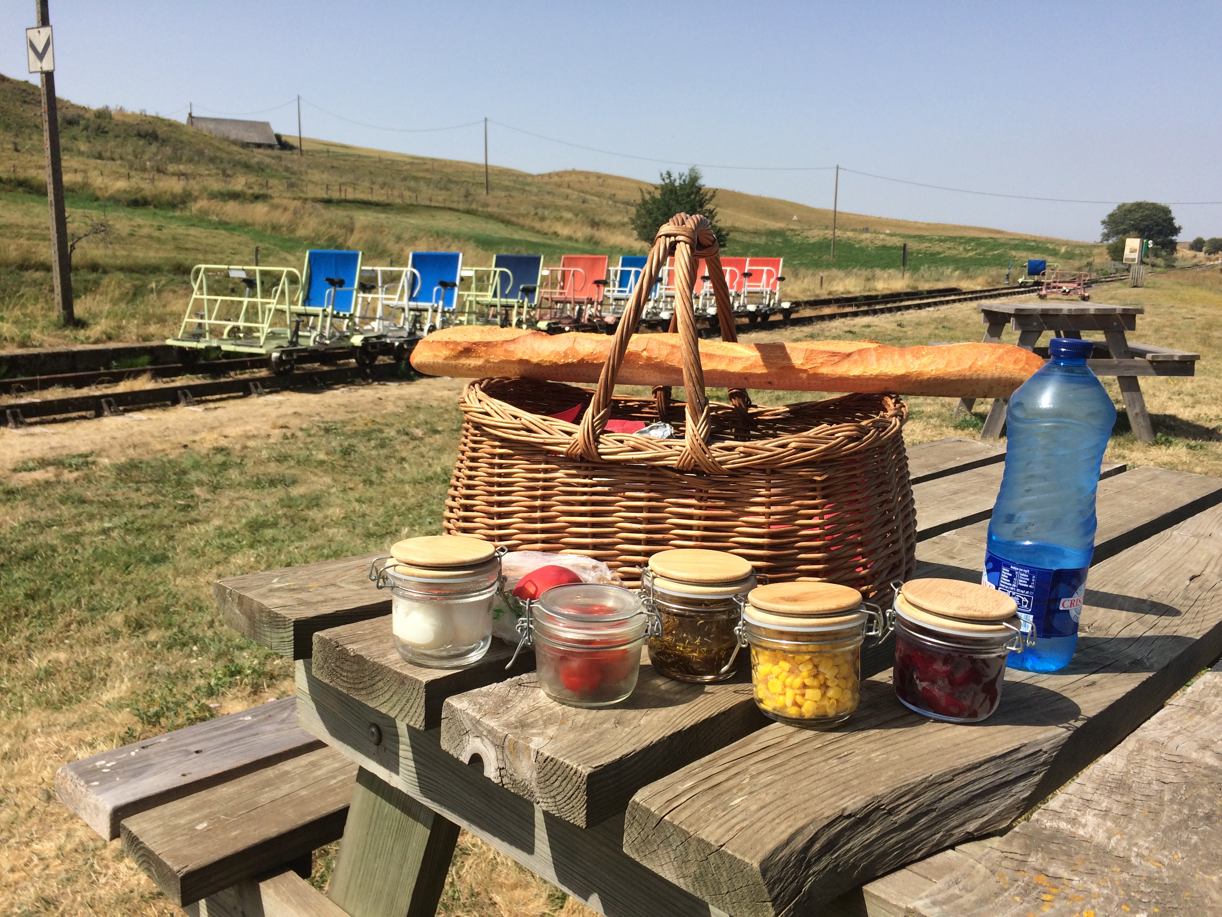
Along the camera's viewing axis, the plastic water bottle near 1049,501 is 1.059 m out.
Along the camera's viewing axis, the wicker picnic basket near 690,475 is 1.030 m out.
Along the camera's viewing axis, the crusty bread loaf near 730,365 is 1.123 m out.
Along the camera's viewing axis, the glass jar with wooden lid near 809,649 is 0.885 m out.
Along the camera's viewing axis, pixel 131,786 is 1.339 m out.
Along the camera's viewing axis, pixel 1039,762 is 0.874 m out.
